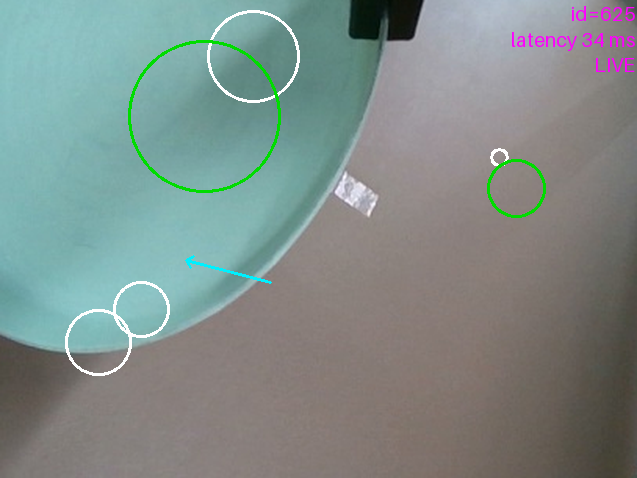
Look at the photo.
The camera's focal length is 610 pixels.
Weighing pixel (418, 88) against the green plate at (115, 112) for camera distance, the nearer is the green plate at (115, 112).
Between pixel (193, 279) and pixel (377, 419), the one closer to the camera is pixel (193, 279).
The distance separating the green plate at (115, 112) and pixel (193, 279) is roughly 6.7 centimeters.
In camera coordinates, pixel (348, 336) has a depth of 35.5 centimeters.
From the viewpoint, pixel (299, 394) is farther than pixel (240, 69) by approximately 14.5 centimeters.
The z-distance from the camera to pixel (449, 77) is 53.0 centimeters.
